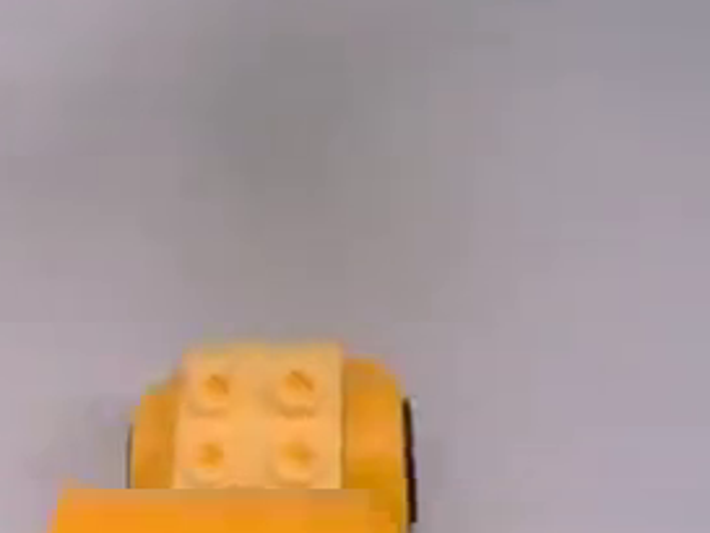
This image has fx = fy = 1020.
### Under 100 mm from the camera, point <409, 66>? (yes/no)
no

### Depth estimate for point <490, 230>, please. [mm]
280 mm

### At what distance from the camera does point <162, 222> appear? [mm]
290 mm

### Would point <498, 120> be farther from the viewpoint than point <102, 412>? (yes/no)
yes

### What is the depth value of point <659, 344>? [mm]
252 mm

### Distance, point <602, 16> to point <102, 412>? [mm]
197 mm

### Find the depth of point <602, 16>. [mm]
337 mm

